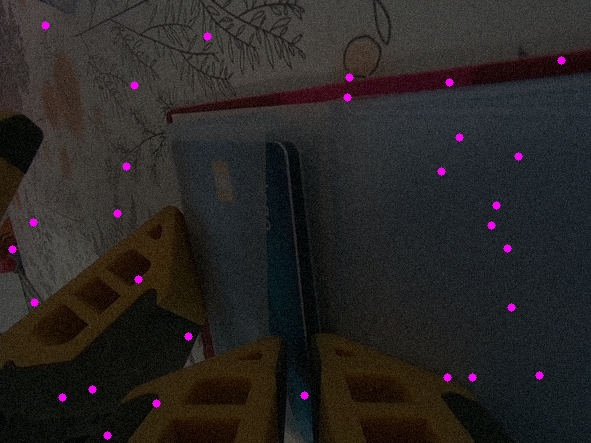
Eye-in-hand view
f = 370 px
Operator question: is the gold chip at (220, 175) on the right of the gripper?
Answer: no
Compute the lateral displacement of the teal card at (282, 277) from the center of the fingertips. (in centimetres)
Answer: left: 0.4 cm
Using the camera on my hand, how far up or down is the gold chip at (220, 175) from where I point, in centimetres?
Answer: up: 3.9 cm
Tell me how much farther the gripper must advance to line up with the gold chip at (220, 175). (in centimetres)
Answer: about 2.5 cm
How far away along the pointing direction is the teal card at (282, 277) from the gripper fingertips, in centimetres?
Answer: about 0.7 cm
